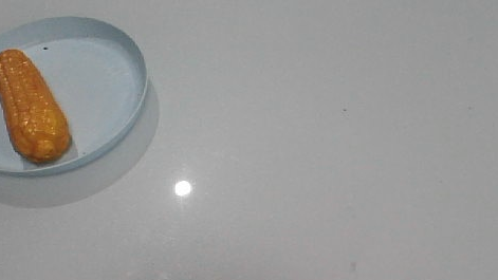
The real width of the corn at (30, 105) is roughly 0.042 meters.
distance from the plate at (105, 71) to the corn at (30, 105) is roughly 0.095 meters
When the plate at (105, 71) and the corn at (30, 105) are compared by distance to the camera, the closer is the corn.
